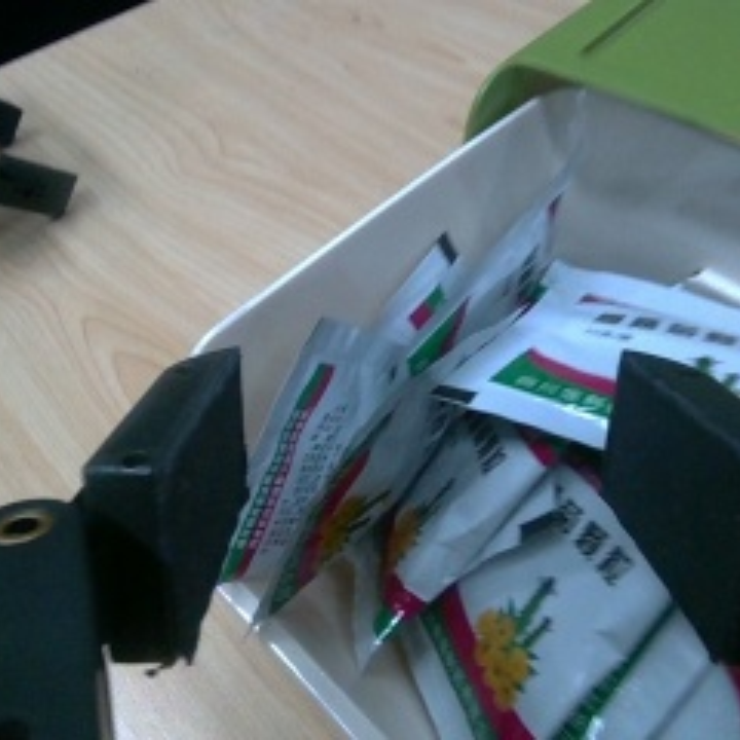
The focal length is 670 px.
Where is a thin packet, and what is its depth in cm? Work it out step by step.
Pixel: (525, 633)
Edges: (480, 568), (599, 681)
Apparent size = √((599 − 480)² + (681 − 568)²) = 164 px
Physical size ≈ 3.4 cm
Depth = focal length × physical size / apparent size = 670 × 3.4 / 164 = 13.9 cm
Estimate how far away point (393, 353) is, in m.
0.172
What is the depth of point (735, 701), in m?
0.122
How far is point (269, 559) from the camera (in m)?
0.168
